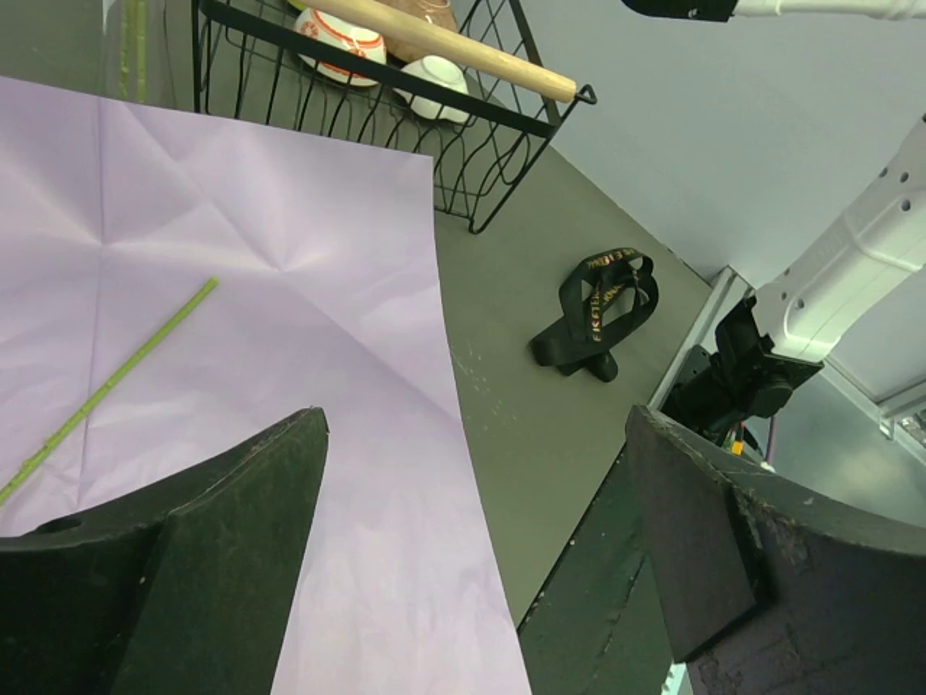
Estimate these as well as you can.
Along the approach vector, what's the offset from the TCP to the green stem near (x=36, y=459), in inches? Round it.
3

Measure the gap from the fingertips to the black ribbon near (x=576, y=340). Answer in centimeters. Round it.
45

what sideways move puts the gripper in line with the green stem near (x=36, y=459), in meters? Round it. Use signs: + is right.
-0.26

